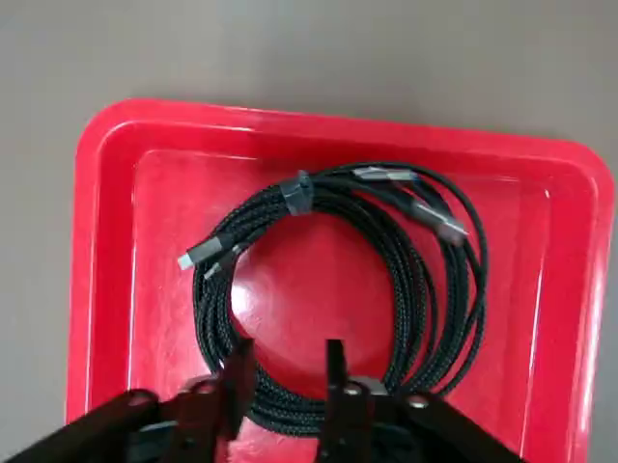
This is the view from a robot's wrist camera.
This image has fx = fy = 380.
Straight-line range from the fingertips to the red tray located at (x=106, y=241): 0.144 meters.
